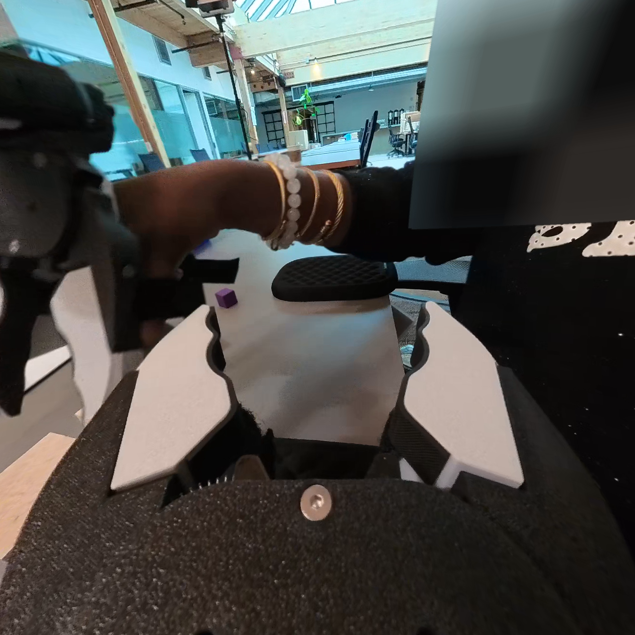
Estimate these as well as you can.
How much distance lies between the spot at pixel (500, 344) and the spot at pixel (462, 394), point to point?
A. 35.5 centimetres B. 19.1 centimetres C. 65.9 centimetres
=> B
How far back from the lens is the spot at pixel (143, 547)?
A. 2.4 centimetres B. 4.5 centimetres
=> B
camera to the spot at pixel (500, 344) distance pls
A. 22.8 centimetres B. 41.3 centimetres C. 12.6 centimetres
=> A
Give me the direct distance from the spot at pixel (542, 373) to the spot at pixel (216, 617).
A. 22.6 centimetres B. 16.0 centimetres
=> A
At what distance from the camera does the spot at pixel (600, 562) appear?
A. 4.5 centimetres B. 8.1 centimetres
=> A
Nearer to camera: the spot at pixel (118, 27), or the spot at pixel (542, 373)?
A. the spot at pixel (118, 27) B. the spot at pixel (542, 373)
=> B
